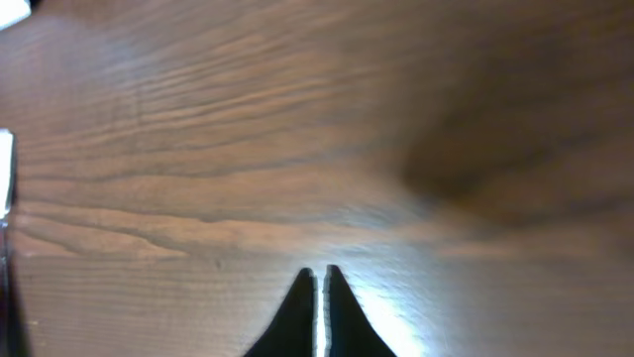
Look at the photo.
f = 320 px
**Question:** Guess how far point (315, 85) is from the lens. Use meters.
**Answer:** It's 0.162 meters away.

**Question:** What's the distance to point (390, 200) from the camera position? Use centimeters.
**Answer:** Depth: 14.9 centimeters.

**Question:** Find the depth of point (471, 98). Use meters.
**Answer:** That's 0.136 meters.

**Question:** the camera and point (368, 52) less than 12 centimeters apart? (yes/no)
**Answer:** No

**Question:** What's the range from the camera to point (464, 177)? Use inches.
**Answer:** 5.4 inches or so.

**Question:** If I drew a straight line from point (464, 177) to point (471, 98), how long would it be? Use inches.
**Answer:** The distance is about 1.3 inches.

